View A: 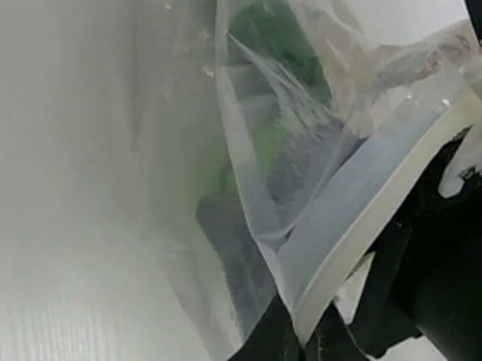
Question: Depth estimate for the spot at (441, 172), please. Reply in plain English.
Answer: The z-distance from the camera to the spot at (441, 172) is 18.1 cm.

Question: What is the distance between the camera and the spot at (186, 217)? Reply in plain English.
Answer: The distance from the camera to the spot at (186, 217) is 32.6 cm.

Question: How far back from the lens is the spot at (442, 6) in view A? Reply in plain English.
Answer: Measured from the camera, the spot at (442, 6) in view A is 42.7 cm away.

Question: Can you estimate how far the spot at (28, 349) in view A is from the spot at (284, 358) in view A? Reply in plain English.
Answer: Between the spot at (284, 358) in view A and the spot at (28, 349) in view A, the distance is 21.2 cm.

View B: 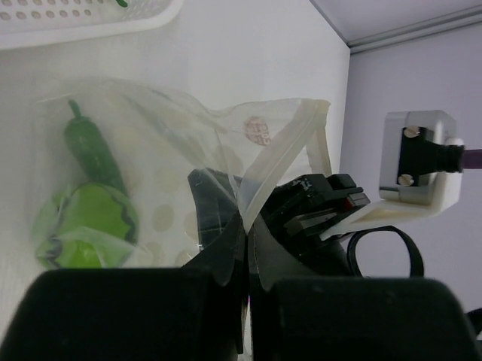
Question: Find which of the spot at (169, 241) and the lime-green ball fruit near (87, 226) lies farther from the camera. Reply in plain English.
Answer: Between the spot at (169, 241) and the lime-green ball fruit near (87, 226), the one lying at greater depth is the spot at (169, 241).

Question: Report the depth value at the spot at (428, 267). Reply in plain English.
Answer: From the look of it, the spot at (428, 267) is 63.0 cm from the camera.

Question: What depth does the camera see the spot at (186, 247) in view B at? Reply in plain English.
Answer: The picture puts the spot at (186, 247) in view B at a depth of 34.7 cm.

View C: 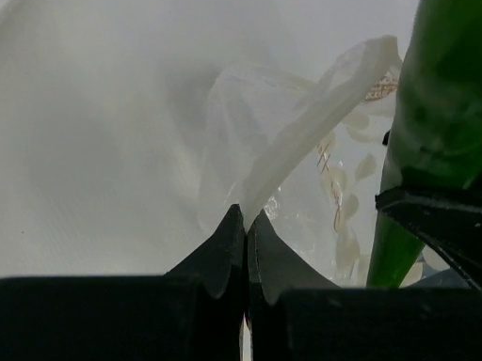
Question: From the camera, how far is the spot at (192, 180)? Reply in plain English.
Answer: The depth at the spot at (192, 180) is 35.2 cm.

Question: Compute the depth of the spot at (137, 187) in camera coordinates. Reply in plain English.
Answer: Relative to the camera, the spot at (137, 187) sits at a depth of 33.0 cm.

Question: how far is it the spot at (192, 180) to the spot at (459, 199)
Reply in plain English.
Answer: The straight-line distance between the spot at (192, 180) and the spot at (459, 199) is 26.7 cm.

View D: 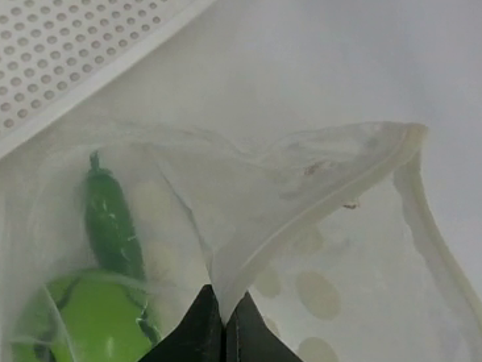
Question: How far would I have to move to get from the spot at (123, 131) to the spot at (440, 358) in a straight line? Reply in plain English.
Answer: The real-world distance between the spot at (123, 131) and the spot at (440, 358) is approximately 32.7 cm.

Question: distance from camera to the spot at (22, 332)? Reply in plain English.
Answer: The z-distance from the camera to the spot at (22, 332) is 32.8 cm.

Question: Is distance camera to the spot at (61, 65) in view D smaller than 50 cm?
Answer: yes

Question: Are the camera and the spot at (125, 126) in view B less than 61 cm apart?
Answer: yes

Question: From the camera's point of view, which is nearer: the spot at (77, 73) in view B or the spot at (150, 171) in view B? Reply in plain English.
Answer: In the depth comparison of the spot at (77, 73) in view B and the spot at (150, 171) in view B, the closer one is the spot at (77, 73) in view B.

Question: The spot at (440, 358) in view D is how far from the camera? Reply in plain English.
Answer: The camera sees the spot at (440, 358) in view D at a depth of 43.8 cm.

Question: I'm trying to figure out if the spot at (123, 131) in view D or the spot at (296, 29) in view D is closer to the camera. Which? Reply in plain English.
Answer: Between the spot at (123, 131) in view D and the spot at (296, 29) in view D, the one more in the foreground is the spot at (123, 131) in view D.

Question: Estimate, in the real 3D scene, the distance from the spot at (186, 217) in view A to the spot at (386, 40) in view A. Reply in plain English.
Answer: Going straight from the spot at (186, 217) in view A to the spot at (386, 40) in view A covers 16.7 cm.

